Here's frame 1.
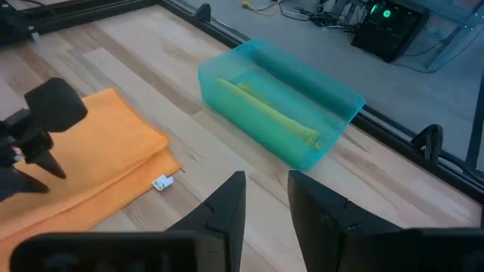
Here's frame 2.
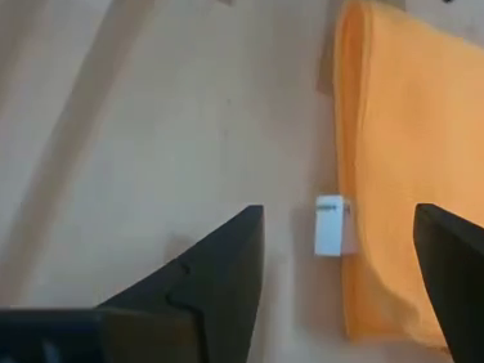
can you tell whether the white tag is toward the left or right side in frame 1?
Left.
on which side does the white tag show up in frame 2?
Right.
